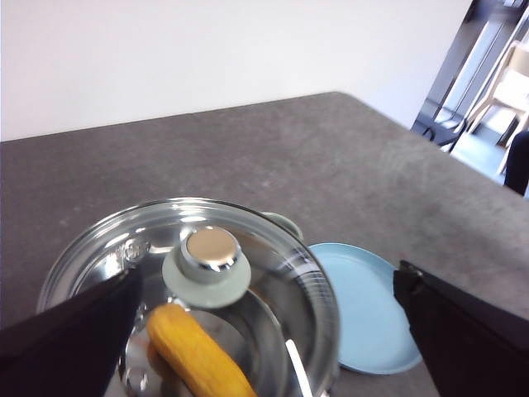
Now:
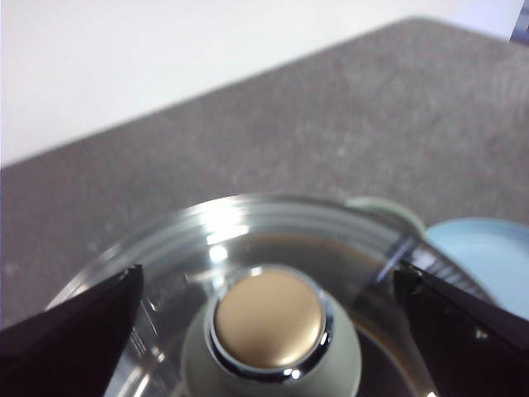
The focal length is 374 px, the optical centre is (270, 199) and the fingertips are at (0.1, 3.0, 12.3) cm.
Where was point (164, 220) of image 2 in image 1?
[151, 201]
